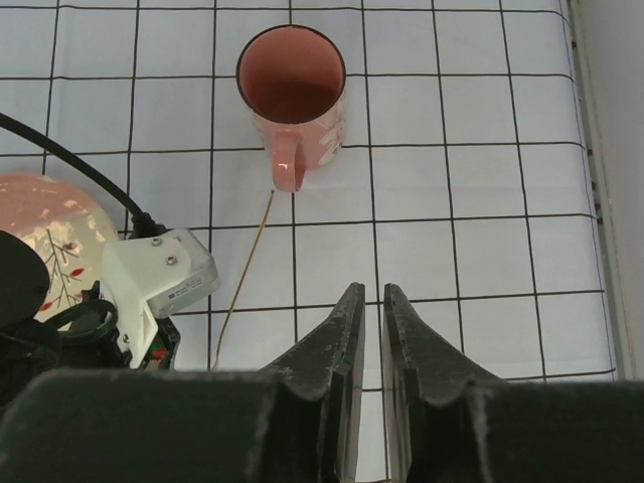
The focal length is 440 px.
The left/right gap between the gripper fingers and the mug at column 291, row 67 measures 7.6 cm left.
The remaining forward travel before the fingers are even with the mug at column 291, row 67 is 28.5 cm.
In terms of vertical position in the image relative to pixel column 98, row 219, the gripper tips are further down.
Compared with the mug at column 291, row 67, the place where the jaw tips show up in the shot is lower.
